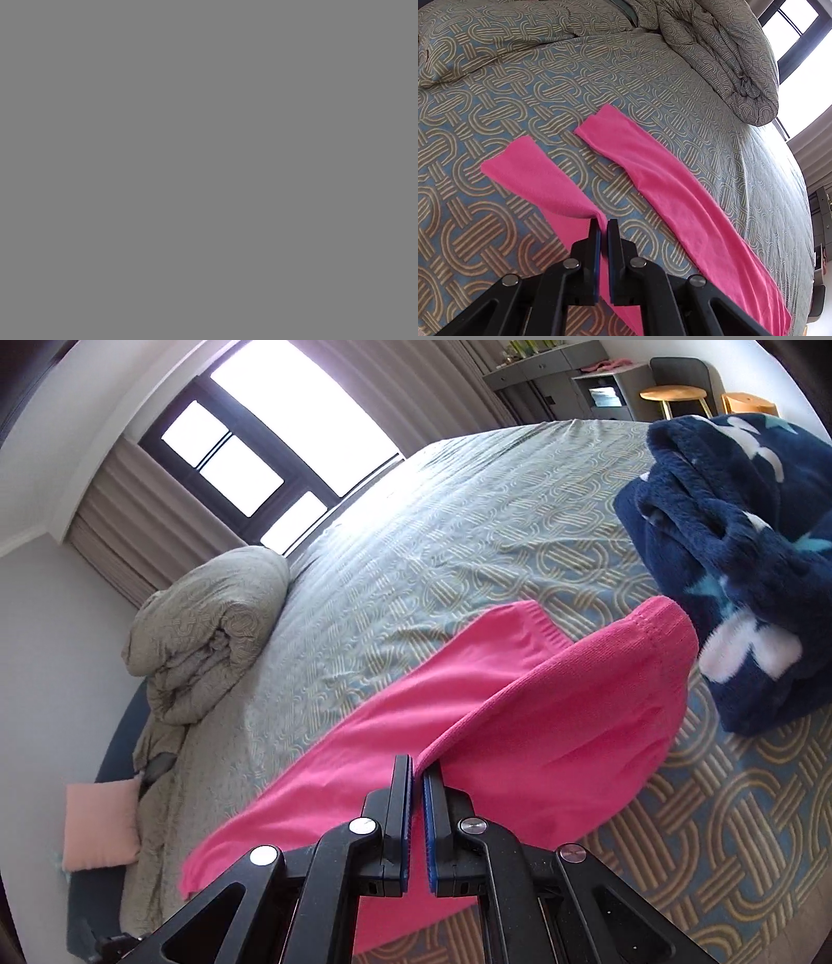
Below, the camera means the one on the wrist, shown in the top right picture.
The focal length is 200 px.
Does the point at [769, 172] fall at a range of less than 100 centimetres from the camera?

Yes

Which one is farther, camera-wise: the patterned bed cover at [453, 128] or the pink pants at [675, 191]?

The pink pants

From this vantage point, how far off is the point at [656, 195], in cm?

27.8 centimetres

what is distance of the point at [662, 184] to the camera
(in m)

0.289 metres

